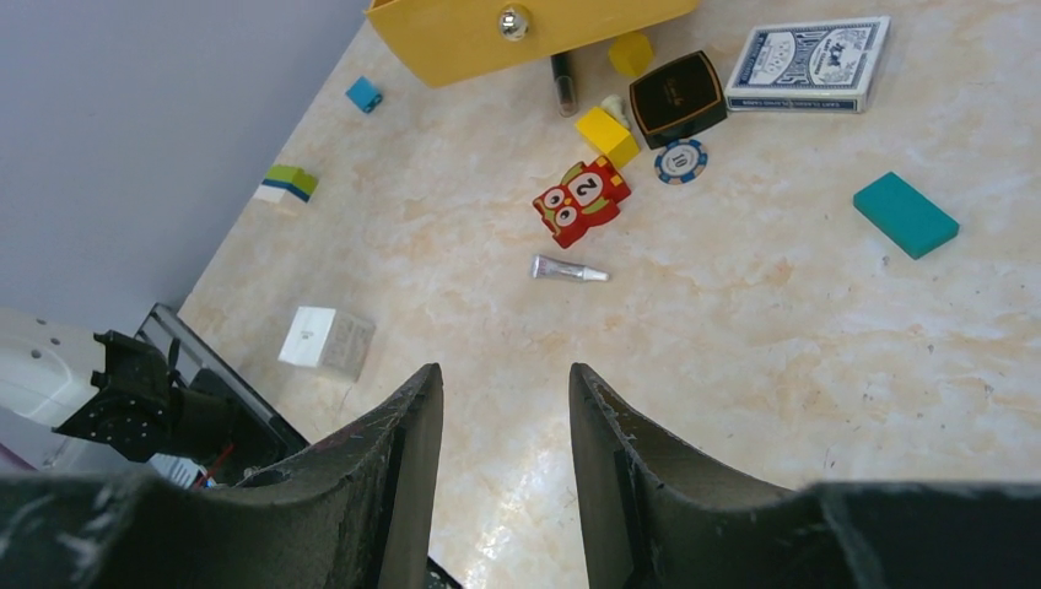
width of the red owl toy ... 0.068 m
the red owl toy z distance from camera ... 0.416 m
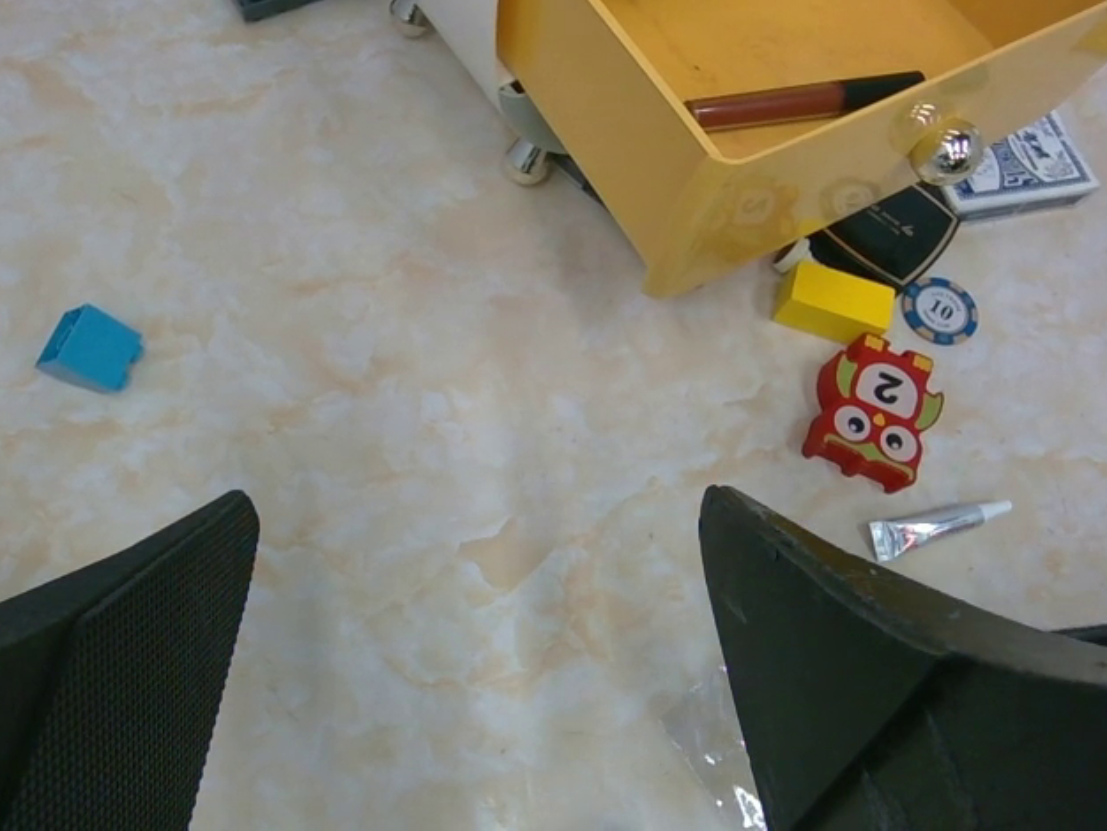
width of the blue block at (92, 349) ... 0.041 m
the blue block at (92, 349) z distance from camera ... 0.353 m
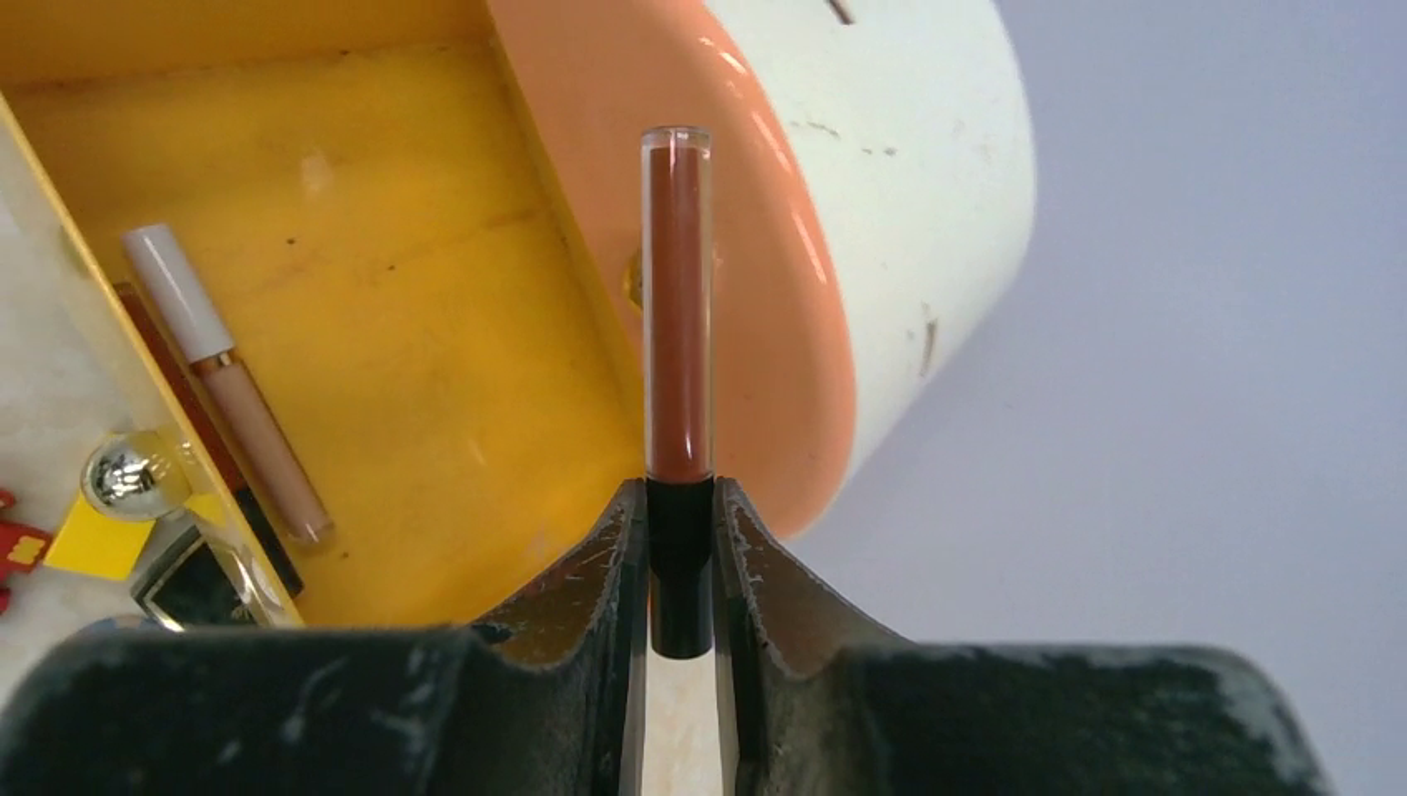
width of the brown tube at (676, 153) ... 0.011 m
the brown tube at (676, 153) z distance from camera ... 0.114 m
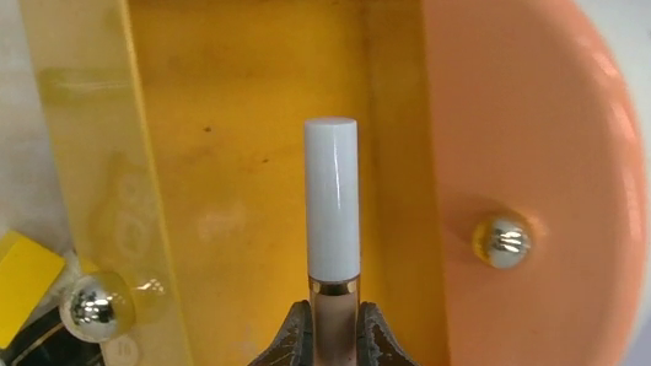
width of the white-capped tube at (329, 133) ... 0.012 m
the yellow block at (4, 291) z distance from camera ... 0.247 m
